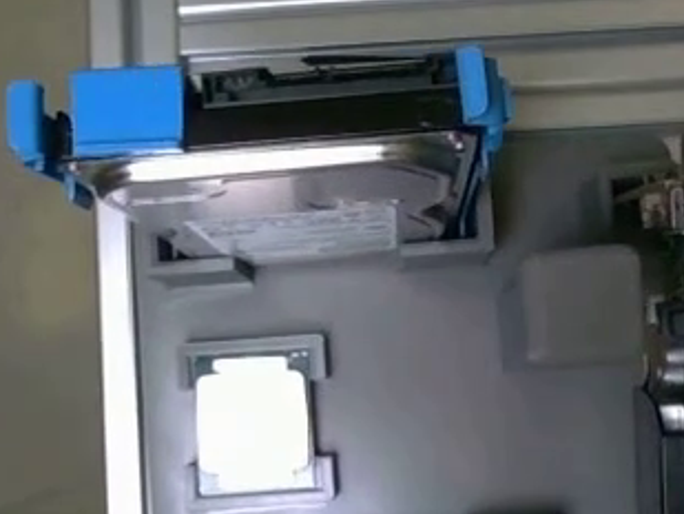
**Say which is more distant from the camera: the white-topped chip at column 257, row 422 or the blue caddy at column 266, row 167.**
My answer is the white-topped chip.

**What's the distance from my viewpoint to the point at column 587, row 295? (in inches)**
It's roughly 8.1 inches from the lens.

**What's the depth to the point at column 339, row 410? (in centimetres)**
The depth is 34.3 centimetres.

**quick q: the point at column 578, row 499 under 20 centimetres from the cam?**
Nope.

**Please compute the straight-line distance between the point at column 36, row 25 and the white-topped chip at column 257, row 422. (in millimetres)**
Approximately 1142 millimetres.

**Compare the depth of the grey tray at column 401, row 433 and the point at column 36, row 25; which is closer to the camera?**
Looks like the grey tray at column 401, row 433.

